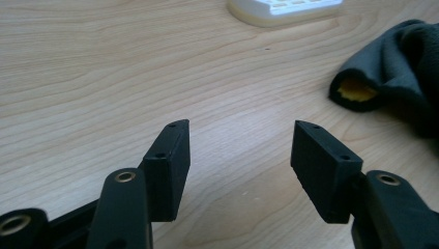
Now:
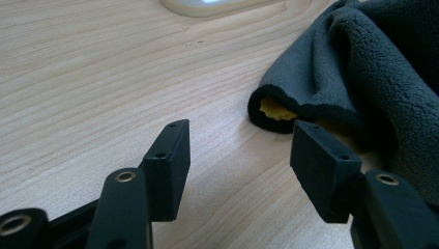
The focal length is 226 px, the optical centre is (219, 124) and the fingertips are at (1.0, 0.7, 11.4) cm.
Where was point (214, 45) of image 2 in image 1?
[280, 53]
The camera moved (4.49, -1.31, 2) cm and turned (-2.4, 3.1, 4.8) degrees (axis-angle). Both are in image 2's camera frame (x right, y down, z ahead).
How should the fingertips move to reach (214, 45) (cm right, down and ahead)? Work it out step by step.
Same point in image 1: (280, 53)
Lens distortion: small
With the camera's turn undone = (280, 53) rotated by (2.4, -3.1, -4.8) degrees = (261, 39)
Parallax in x = 261 - 214 = 47 px
Pixels from centre = 261 - 219 = 42 px
Depth = (focal length * move right - pixels from centre * move ahead) / parallax = (226 * 4.49 - 42 * 2) / 47 = (1014.74 - 84) / 47 = 930.74 / 47 = 19.8 cm
Right of the camera = (x - centre x) * depth / focal length = (214 - 219) * 19.8 / 226 = -0.4 cm
Down from the camera = (y - centre y) * depth / focal length = (45 - 124) * 19.8 / 226 = -6.9 cm
From the fingertips = (right, down, depth) - fingertips = (-0.4, -6.9, 19.8) - (1.0, 0.7, 11.4) = (-1.4, -7.6, 8.4) cm
Between the fingers? no
